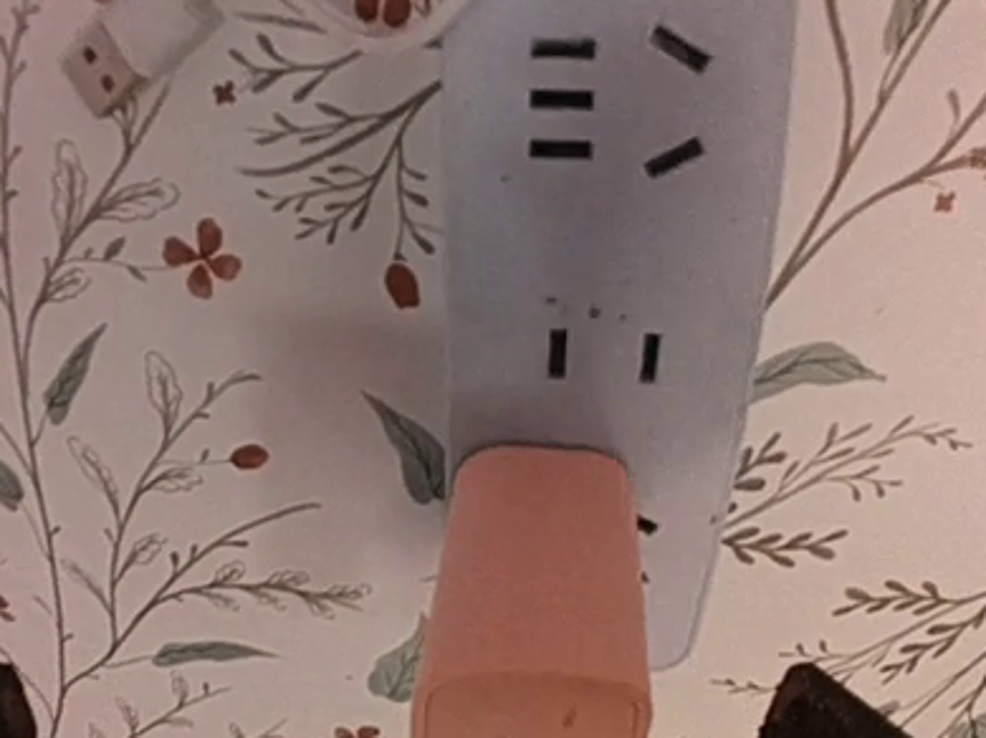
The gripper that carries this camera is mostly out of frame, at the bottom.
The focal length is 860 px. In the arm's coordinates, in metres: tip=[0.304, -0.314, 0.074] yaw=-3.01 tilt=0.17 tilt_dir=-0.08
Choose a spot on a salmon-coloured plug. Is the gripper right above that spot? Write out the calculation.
Salmon-coloured plug: pixel (532, 721)
Where the gripper would land: (399, 732)
Gap right in the image ≈ 0.015 m
Gap up in the image ≈ 0.006 m
Image right, in the arm's axes = (cos(yaw), sin(yaw)) = (cos(-3.01), sin(-3.01)) = (-0.991, -0.131)
Image up, in the arm's axes = (-sin(yaw), cos(yaw)) = (0.131, -0.991)
Move = gap right * image right + gap up * image up = 0.015 * (-0.991, -0.131) + 0.006 * (0.131, -0.991) = (-0.014, -0.008) m
Target = tip + move = (0.304, -0.314) + (-0.014, -0.008) = (0.290, -0.322) m
Distance to move = sqrt((-0.014)^2 + (-0.008)^2) = 0.016 m
Lined up (within 0.02 m)? 0.016 < 0.02, so yes
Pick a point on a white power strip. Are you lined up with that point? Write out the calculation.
White power strip: pixel (620, 56)
Where the gripper would land: (399, 732)
Gap right in the image ≈ 0.021 m
Gap up in the image ≈ 0.072 m
Image right, in the arm's axes = (cos(yaw), sin(yaw)) = (cos(-3.01), sin(-3.01)) = (-0.991, -0.131)
Image up, in the arm's axes = (-sin(yaw), cos(yaw)) = (0.131, -0.991)
Move = gap right * image right + gap up * image up = 0.021 * (-0.991, -0.131) + 0.072 * (0.131, -0.991) = (-0.011, -0.074) m
Target = tip + move = (0.304, -0.314) + (-0.011, -0.074) = (0.293, -0.388) m
Distance to move = sqrt((-0.011)^2 + (-0.074)^2) = 0.075 m
Lined up (within 0.02 m)? 0.075 >= 0.02, so no
